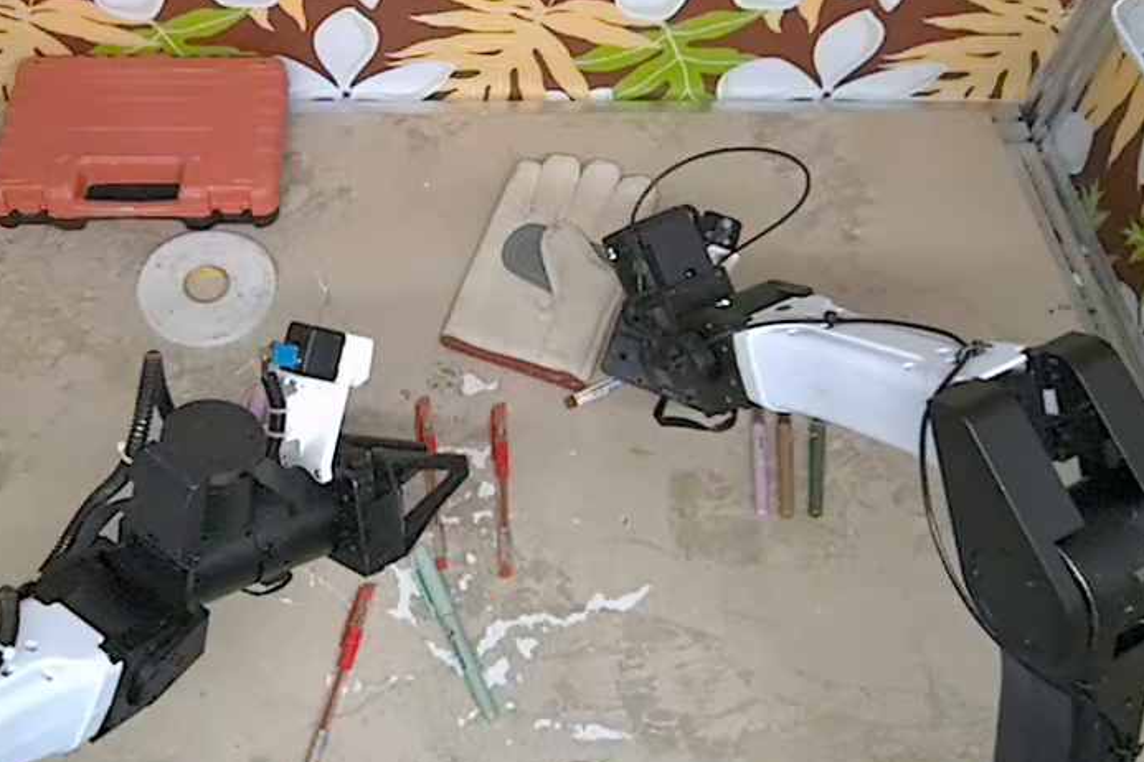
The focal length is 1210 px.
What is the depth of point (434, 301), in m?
1.078
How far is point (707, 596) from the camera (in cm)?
91.2
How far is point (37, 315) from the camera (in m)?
1.071
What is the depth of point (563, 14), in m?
1.184
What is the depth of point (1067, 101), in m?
1.223
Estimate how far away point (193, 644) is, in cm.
65.3
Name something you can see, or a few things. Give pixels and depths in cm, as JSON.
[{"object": "red gel pen", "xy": [501, 454], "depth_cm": 97.8}, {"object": "red plastic tool case", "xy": [75, 141], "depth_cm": 112.9}, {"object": "red gel pen", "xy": [367, 599], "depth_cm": 90.7}]
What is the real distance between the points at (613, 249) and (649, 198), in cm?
5.5
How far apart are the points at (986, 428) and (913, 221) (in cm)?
66.3
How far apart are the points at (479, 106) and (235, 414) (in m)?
0.675
